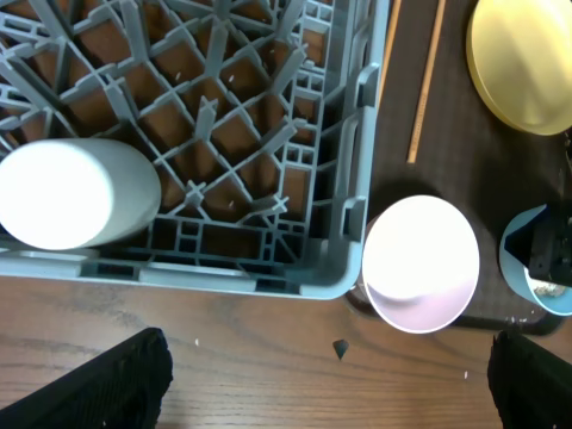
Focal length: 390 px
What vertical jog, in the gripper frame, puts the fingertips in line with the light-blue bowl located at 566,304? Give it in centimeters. down 18.5 cm
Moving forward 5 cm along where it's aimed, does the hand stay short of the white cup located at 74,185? yes
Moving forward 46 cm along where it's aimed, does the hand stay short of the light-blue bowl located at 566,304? no
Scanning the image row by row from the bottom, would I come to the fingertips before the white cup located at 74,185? yes
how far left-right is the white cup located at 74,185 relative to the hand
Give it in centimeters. left 12.8 cm
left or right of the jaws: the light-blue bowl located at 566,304 right
